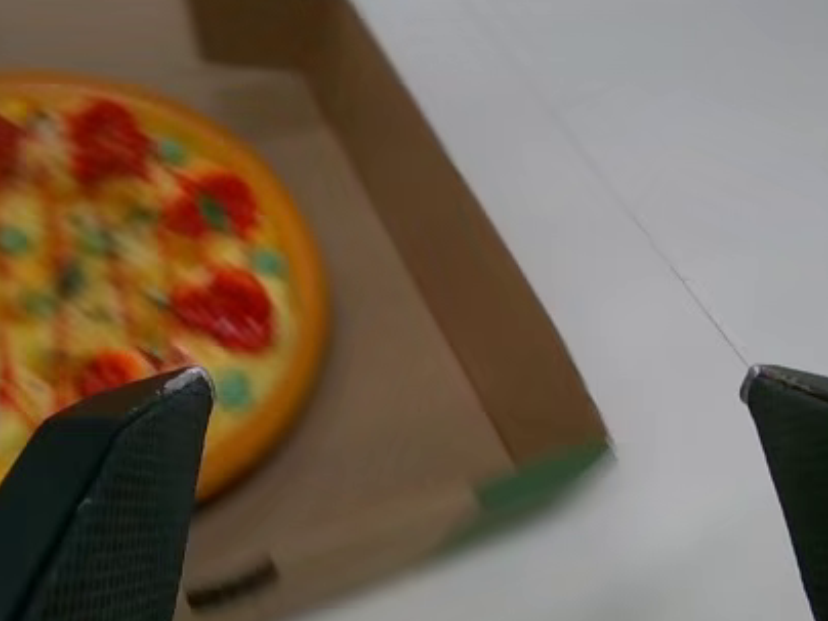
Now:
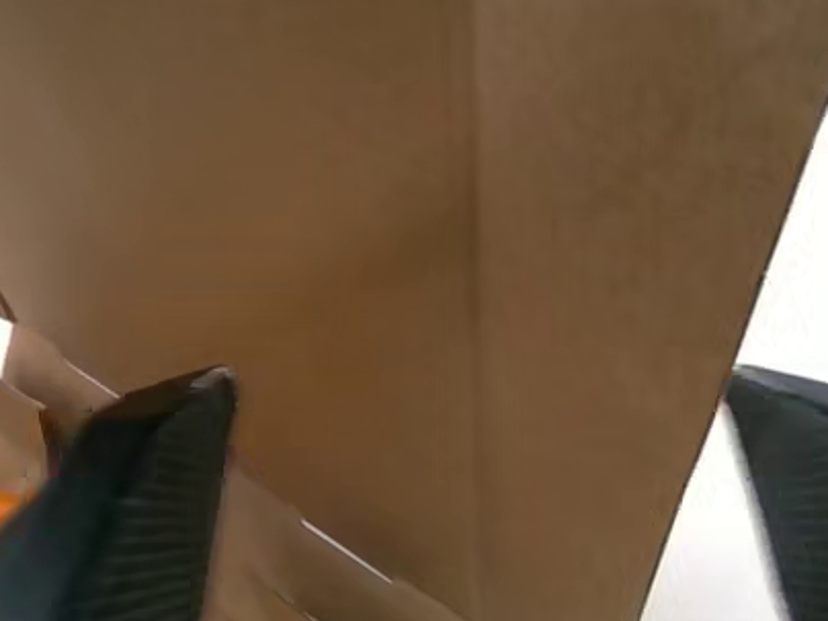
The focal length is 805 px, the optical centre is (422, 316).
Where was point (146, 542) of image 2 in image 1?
on the gripper
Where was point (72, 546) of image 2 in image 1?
on the gripper
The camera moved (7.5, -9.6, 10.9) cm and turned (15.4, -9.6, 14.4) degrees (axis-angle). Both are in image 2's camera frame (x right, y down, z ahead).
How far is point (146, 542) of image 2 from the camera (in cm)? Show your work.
Same point in image 1: it moves with the camera, so can't triangulate
Estimated depth ≈ 6.9 cm
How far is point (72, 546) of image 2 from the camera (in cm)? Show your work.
Same point in image 1: it moves with the camera, so can't triangulate
Estimated depth ≈ 6.2 cm
